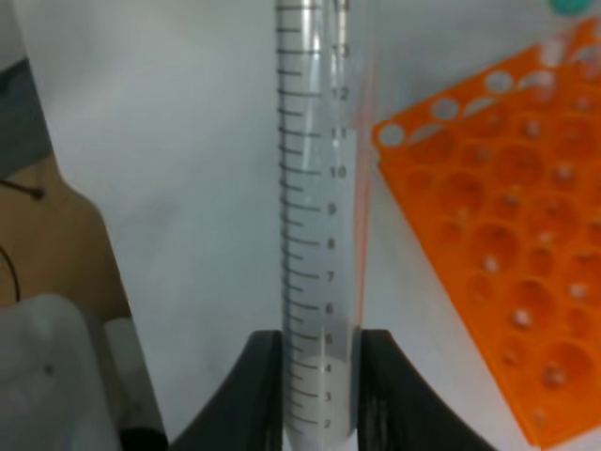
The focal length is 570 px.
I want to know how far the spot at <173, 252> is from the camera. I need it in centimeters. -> It's roughly 42 cm from the lens.
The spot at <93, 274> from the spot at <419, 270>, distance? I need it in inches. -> They're about 48 in apart.
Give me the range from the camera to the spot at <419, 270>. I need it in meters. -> Its depth is about 0.37 m.
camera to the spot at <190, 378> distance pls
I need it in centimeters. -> Somewhere near 39 cm.
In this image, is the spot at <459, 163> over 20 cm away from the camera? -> yes
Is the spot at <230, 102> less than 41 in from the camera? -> yes
